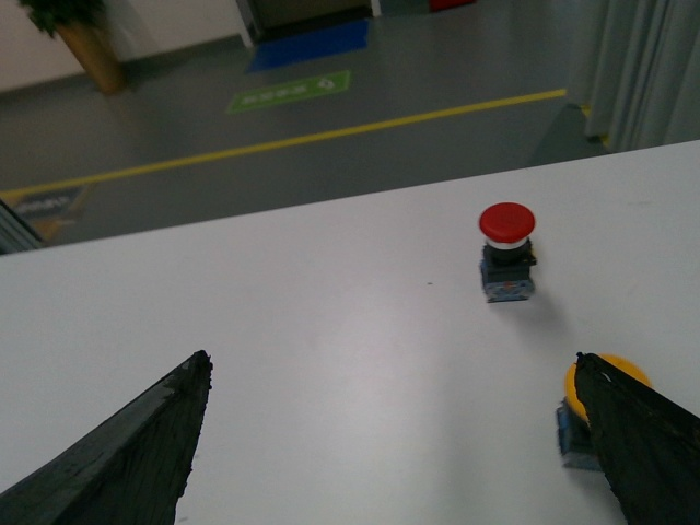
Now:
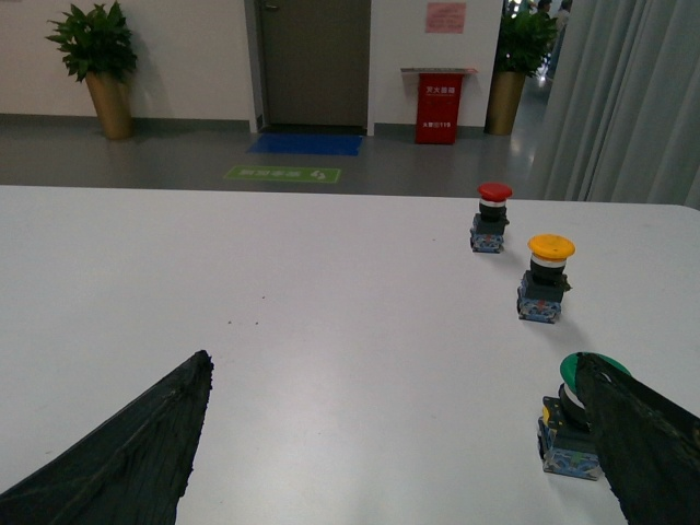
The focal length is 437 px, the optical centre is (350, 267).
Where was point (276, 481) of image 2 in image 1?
out of view
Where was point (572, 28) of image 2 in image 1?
out of view
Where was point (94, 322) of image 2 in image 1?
out of view
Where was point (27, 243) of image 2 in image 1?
out of view
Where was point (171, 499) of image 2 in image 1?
on the gripper
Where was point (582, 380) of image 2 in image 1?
on the gripper
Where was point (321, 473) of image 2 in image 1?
out of view
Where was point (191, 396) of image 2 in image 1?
on the gripper
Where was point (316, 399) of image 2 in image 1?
out of view
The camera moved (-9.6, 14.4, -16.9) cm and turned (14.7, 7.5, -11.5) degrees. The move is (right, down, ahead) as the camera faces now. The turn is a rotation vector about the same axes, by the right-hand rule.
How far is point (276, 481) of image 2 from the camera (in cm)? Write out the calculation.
In image 1: out of view, so can't triangulate
Estimated depth: about 26.2 cm
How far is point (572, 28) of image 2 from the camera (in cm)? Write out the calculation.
In image 1: out of view, so can't triangulate
Estimated depth: about 133.5 cm
